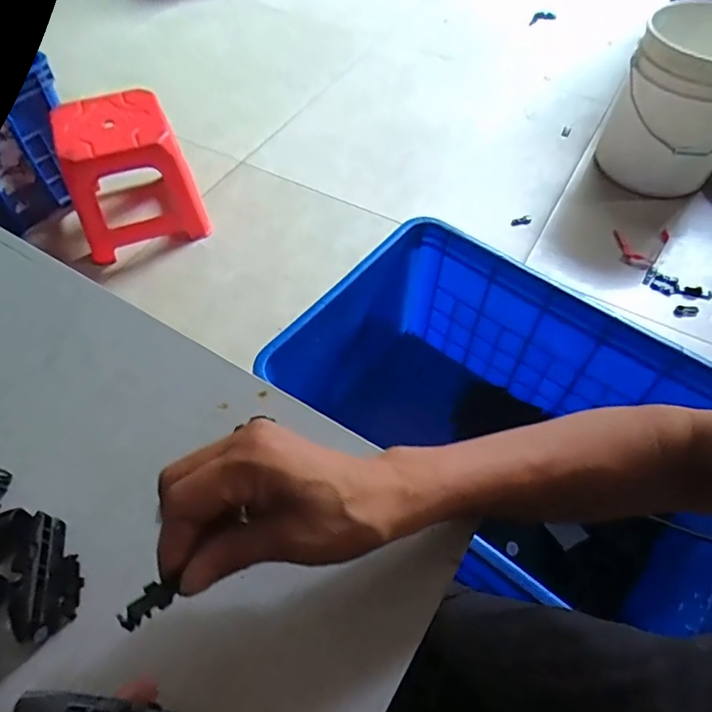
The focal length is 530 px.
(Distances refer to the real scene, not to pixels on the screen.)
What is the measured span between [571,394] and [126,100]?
3.786 ft

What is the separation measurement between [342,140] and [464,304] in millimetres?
1032

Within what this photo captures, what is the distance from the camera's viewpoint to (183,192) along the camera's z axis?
1.221 meters

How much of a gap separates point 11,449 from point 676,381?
0.775m

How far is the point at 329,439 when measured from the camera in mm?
375

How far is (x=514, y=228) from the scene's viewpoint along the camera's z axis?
1353mm

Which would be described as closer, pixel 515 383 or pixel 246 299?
pixel 515 383

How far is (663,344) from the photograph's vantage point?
0.741 metres

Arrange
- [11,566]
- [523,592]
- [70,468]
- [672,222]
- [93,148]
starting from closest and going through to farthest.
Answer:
[11,566], [70,468], [523,592], [93,148], [672,222]

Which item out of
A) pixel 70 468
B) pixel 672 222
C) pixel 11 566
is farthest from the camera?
pixel 672 222

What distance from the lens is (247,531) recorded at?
0.240 metres

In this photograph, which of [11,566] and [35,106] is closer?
[11,566]

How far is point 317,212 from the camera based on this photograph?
1322 millimetres

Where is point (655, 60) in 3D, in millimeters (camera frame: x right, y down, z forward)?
(690, -681, 1227)

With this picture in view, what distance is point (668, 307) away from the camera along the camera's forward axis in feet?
3.885

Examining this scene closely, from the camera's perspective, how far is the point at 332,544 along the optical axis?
24.2cm

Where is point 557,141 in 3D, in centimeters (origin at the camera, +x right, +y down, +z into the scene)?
(55.2, -59.0, 146.0)

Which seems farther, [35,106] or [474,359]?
[35,106]

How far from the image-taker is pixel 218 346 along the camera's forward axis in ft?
3.792

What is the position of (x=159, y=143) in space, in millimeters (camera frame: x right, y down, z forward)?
(-414, -448, 1120)

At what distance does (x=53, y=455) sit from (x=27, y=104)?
118.3cm

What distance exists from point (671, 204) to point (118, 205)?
1.428m

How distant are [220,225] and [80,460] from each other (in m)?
1.044
